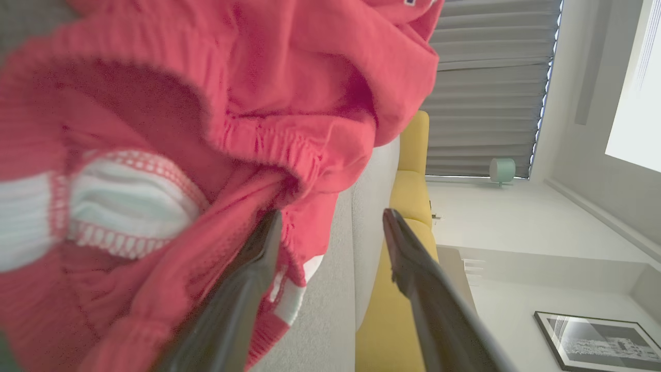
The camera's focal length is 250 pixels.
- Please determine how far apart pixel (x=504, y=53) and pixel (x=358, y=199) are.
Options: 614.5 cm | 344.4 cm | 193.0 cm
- 344.4 cm
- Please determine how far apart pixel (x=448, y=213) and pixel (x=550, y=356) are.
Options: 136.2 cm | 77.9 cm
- 136.2 cm
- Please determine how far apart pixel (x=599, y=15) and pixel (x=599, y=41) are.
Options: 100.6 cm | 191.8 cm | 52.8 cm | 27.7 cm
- 27.7 cm
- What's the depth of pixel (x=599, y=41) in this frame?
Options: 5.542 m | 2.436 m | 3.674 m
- 2.436 m
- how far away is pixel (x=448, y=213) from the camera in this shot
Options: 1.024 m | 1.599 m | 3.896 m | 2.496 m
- 2.496 m
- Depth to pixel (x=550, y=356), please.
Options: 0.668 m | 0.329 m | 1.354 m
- 1.354 m
